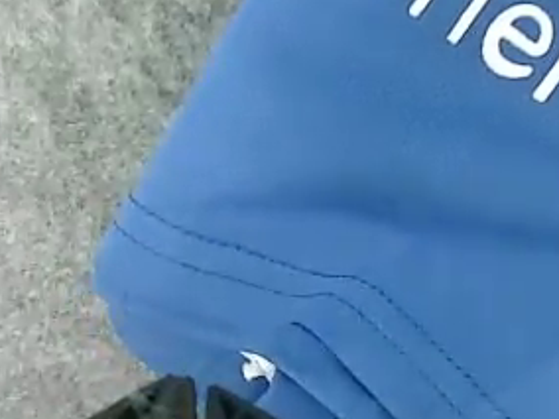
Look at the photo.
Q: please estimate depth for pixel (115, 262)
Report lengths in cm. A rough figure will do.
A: 18
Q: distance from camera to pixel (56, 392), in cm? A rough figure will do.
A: 25
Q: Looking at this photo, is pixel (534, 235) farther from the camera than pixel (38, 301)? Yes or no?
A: No
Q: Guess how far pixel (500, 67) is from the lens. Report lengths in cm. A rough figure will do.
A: 17
